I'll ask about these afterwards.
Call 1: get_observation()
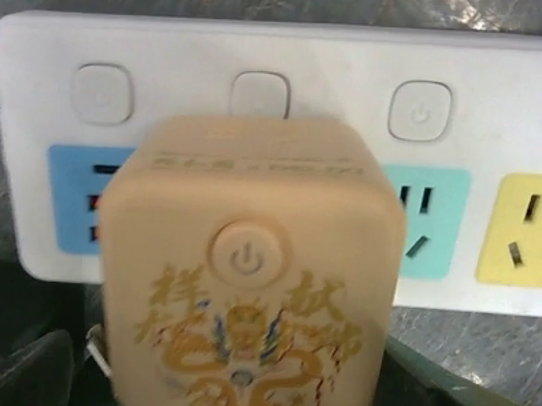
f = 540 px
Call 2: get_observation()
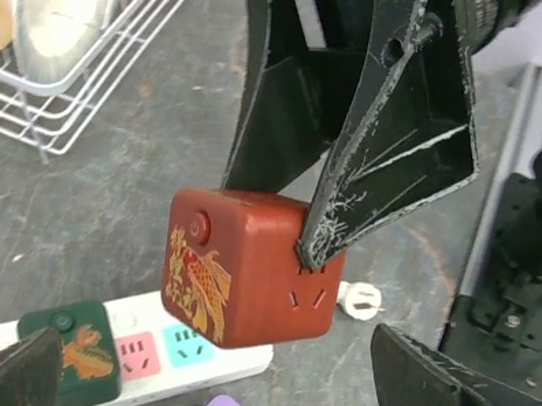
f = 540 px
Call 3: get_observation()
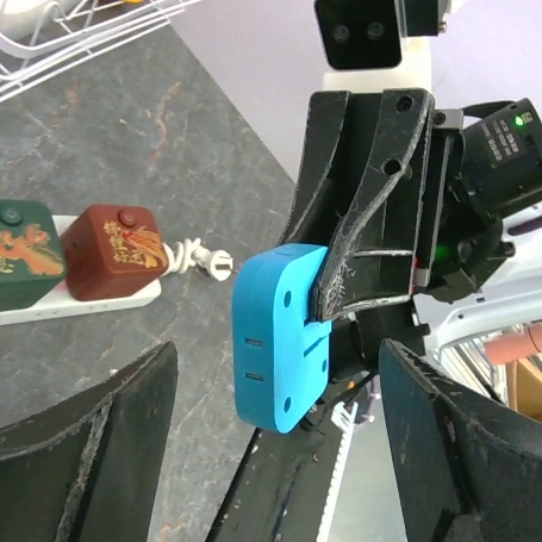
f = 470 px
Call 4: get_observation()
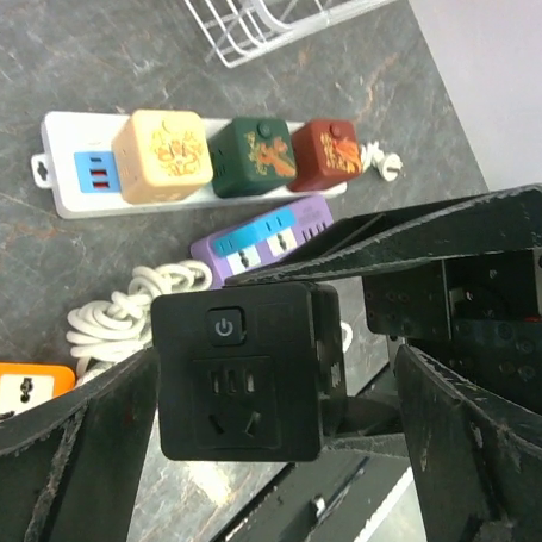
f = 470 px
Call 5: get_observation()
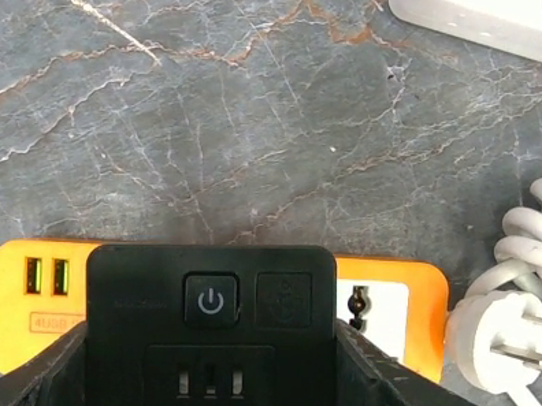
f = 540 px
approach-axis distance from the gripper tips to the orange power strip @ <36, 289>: 32 mm
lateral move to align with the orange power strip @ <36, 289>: left by 62 mm
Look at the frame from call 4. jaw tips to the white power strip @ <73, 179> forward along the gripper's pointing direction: 210 mm
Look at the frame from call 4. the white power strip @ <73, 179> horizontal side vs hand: left
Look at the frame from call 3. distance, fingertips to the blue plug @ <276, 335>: 4 mm
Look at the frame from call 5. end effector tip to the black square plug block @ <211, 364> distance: 24 mm
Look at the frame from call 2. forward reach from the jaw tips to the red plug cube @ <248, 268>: 44 mm
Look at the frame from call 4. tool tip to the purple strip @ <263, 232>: 235 mm
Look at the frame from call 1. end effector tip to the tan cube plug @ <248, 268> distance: 56 mm
